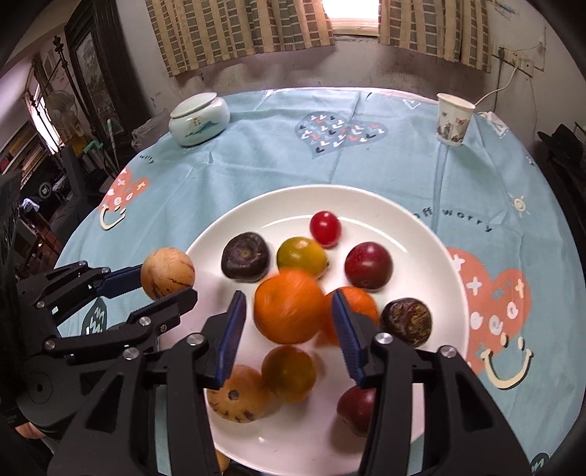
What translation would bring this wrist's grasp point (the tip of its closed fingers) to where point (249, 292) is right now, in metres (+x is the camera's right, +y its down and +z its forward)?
(-0.039, 0.013, 0.072)

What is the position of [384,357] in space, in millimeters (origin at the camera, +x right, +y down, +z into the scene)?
(33, 42, 67)

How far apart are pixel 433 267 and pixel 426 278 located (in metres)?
0.010

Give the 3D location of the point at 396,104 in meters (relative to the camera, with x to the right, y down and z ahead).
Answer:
(0.233, -0.293, 0.387)

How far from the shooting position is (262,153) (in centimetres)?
34.4

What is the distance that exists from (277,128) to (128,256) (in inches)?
13.30

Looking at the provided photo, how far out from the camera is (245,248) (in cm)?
20.0

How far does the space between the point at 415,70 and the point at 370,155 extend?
79.5 centimetres

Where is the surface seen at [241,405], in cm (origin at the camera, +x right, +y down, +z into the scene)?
(-3.2, 11.0, 11.7)

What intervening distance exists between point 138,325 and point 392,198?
27.0cm

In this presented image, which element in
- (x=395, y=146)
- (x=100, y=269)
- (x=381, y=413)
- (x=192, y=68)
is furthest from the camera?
(x=192, y=68)

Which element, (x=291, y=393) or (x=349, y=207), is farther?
(x=349, y=207)

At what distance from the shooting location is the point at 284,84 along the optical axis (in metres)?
0.905

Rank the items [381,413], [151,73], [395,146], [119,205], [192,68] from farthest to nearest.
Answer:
[151,73] → [192,68] → [119,205] → [395,146] → [381,413]

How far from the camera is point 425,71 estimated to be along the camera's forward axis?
618mm

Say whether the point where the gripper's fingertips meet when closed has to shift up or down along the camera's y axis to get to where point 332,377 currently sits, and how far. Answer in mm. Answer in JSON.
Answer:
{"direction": "down", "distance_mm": 70}

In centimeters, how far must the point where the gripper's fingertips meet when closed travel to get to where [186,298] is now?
6.9

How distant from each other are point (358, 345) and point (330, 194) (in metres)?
0.170

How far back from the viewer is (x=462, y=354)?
110 millimetres

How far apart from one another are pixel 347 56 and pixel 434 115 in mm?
632

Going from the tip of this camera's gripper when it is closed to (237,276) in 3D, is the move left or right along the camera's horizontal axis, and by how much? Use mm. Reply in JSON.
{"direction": "left", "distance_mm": 47}

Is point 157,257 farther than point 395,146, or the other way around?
point 395,146

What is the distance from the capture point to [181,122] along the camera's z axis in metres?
0.369

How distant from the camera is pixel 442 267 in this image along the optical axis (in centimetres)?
15.7

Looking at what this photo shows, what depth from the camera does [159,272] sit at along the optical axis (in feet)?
0.426

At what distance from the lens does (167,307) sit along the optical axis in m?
0.118

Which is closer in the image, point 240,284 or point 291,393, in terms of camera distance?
point 291,393
